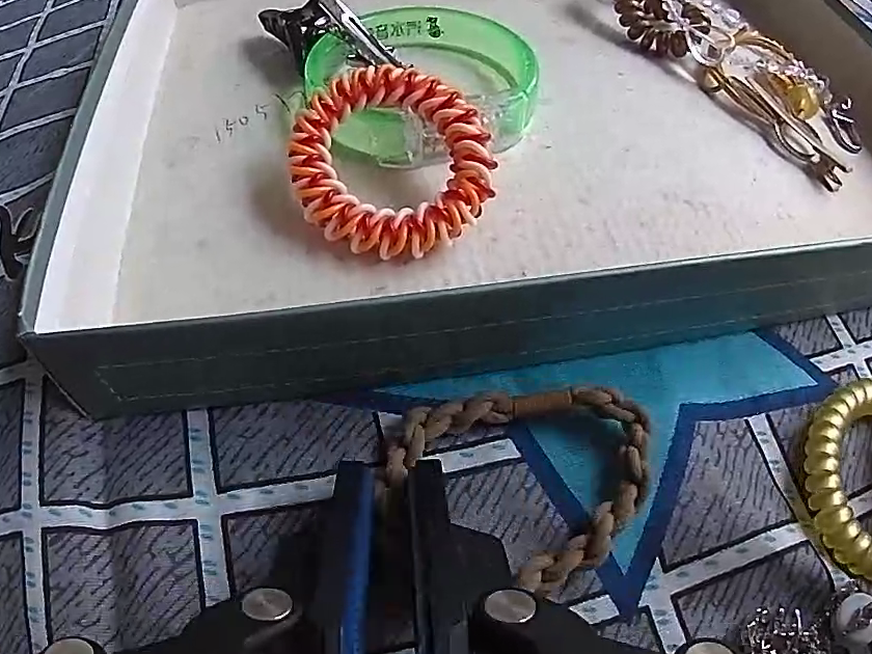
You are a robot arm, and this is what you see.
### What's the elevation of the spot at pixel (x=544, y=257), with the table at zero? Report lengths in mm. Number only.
0

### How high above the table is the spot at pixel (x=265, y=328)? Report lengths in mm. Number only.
31

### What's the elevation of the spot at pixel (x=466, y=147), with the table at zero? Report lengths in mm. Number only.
23

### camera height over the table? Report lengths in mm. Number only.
126

